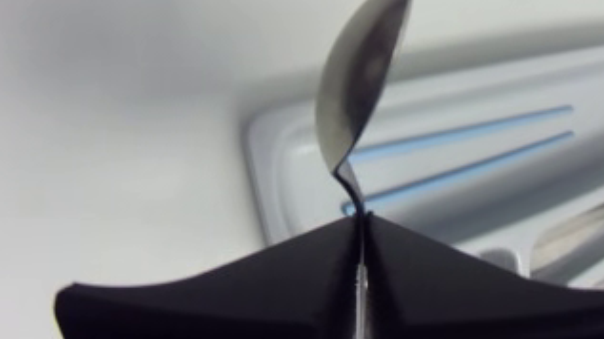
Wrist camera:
Checking: how far is pixel 492,168 from my camera right now? Roughly is fine. Don't use digits.
twenty-five centimetres
Guess how far pixel 166,168 is from the lens. Roughly is fine. Don't use digits.
twenty-two centimetres
How far off is pixel 233,246 from pixel 166,168? Roughly is fine. Don't use digits.
five centimetres
